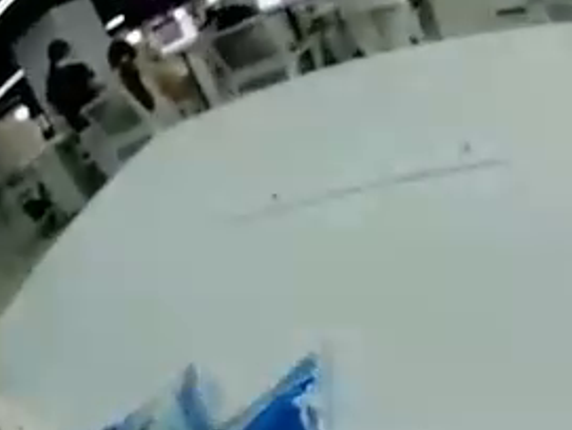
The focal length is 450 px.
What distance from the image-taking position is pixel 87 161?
356.1cm

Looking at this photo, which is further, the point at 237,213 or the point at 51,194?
the point at 51,194

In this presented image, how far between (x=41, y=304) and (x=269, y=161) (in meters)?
0.371

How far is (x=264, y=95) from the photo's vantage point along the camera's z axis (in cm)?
96.7

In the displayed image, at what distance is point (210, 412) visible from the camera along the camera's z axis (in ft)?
0.828

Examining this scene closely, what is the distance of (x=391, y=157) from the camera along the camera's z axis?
45.3cm

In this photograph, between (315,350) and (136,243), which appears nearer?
(315,350)

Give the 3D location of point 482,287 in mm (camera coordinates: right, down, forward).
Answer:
(119, 41, 251)

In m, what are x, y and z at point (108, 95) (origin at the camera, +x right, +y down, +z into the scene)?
(-1.265, -0.897, 2.964)

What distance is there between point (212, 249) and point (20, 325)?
33.5cm

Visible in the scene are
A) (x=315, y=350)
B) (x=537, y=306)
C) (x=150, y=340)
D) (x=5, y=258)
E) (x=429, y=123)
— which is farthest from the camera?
(x=5, y=258)

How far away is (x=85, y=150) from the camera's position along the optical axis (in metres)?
3.517

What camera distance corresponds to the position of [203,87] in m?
2.940

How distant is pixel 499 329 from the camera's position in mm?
219

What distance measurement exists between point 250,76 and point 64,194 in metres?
2.092

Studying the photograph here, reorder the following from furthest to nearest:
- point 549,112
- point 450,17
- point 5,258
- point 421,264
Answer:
point 5,258 > point 450,17 > point 549,112 > point 421,264

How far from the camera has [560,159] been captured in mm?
335

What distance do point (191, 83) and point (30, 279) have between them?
243.2 cm

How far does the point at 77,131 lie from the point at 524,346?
356.2 centimetres

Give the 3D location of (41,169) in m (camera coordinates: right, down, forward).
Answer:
(-2.200, -0.515, 3.613)

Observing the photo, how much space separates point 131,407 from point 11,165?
460.1 cm

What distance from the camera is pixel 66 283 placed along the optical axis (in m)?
0.565

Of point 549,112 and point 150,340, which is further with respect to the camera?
point 549,112
